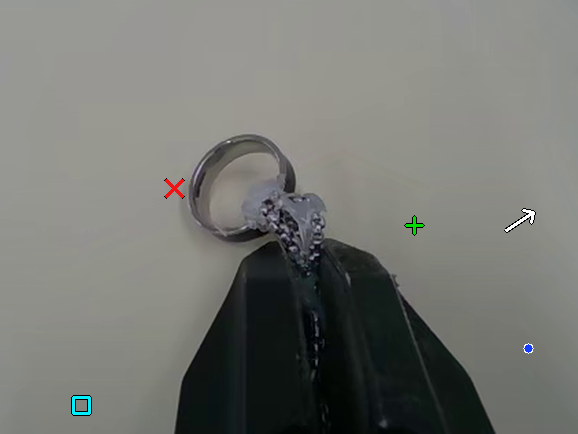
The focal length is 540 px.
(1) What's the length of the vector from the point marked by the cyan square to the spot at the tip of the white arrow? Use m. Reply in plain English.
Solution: Going straight from the point marked by the cyan square to the spot at the tip of the white arrow covers 0.099 metres.
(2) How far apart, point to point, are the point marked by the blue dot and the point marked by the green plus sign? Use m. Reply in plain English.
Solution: The distance of the point marked by the blue dot from the point marked by the green plus sign is about 0.032 metres.
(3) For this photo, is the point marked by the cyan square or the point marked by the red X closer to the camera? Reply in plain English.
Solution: Between the point marked by the red X and the point marked by the cyan square, the nearer to the camera turns out to be the point marked by the cyan square.
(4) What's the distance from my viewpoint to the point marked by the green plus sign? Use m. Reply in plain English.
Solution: The range from the camera to the point marked by the green plus sign is 0.115 metres.
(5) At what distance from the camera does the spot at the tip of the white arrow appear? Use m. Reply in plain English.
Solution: The spot at the tip of the white arrow appears at a camera distance of 0.120 metres.
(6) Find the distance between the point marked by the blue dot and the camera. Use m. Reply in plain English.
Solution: In this image, the depth of the point marked by the blue dot is roughly 0.100 metres.
